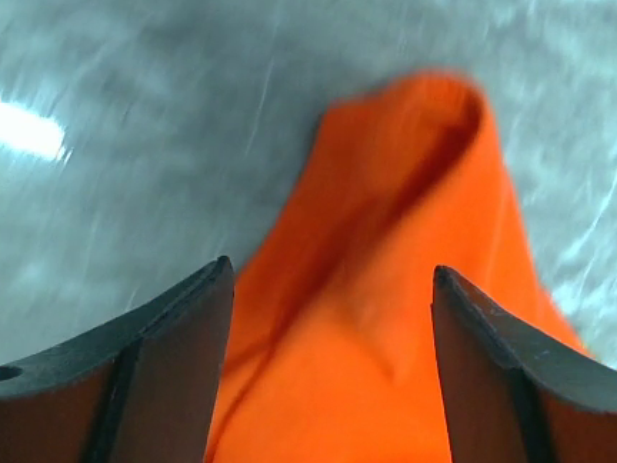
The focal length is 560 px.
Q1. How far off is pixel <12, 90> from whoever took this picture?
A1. about 0.165m

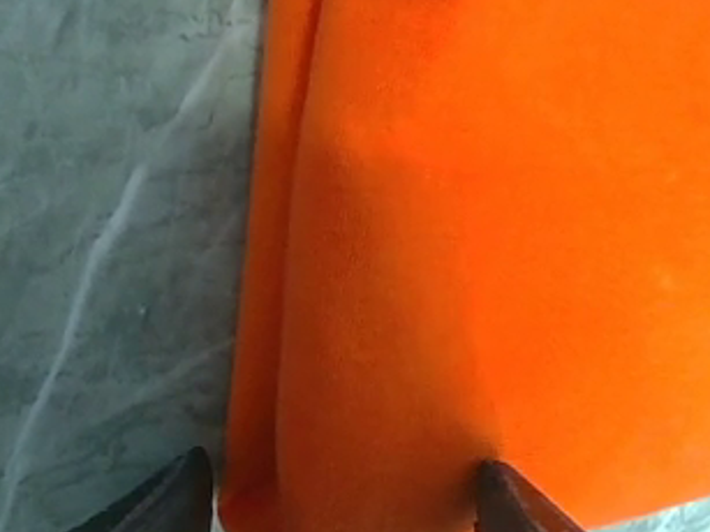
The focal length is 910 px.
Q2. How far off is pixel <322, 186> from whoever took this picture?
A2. about 0.126m

